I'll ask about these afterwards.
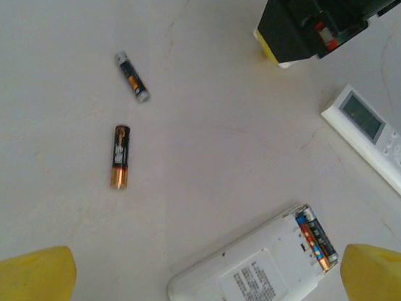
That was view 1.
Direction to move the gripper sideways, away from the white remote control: left.
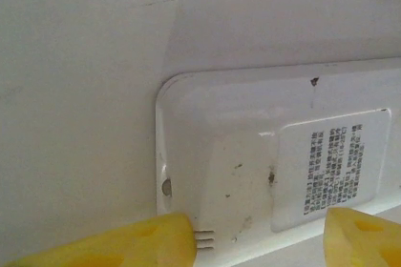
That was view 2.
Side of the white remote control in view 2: right.
